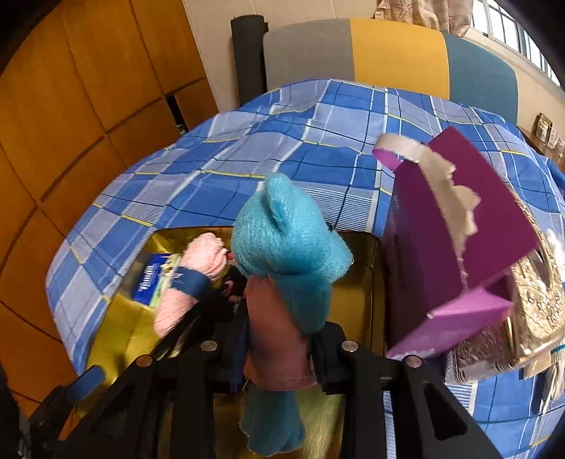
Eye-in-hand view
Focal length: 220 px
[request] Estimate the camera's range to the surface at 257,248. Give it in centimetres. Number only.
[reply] 10
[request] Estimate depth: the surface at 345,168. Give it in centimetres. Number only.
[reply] 33
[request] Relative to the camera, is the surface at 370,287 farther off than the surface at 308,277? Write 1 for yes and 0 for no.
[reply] 1
